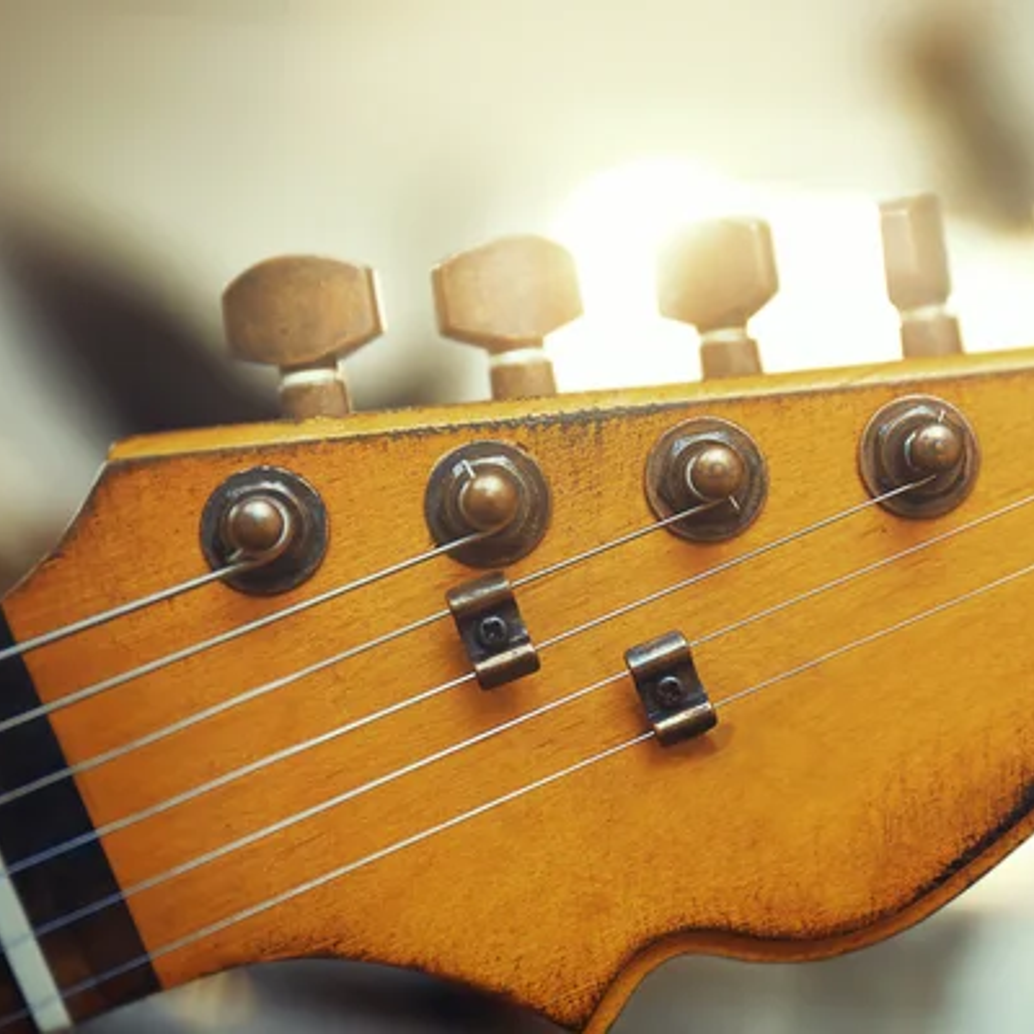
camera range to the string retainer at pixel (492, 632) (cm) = 17
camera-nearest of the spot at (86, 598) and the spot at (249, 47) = spot at (86, 598)
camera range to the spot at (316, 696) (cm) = 18
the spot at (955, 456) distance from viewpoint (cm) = 18
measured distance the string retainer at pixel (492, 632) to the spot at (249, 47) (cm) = 16
